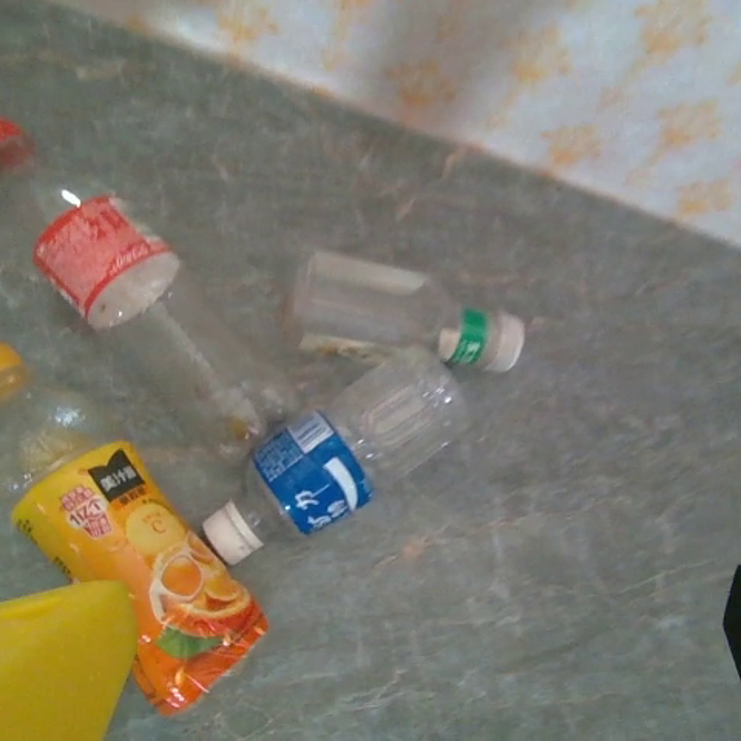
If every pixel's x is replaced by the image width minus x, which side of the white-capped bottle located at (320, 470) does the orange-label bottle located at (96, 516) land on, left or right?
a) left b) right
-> b
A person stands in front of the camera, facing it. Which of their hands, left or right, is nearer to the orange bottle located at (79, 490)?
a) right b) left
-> a
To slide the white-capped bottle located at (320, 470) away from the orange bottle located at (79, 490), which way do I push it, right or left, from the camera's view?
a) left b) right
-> b
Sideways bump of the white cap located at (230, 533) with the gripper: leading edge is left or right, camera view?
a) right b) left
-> b
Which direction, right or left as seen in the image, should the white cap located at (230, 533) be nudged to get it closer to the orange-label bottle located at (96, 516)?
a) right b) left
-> b
